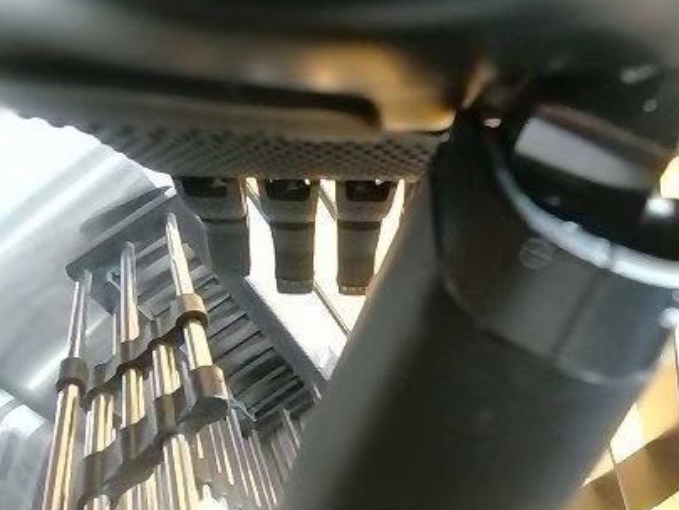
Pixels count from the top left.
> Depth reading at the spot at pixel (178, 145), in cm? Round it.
7 cm
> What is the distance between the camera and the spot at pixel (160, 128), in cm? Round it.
7 cm
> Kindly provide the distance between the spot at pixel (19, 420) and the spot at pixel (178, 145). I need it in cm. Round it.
36 cm
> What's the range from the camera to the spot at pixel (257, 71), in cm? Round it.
6 cm
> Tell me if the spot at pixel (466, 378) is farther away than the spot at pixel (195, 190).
no
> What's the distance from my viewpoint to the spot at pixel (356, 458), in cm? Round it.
6 cm
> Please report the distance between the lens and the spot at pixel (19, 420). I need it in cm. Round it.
35 cm
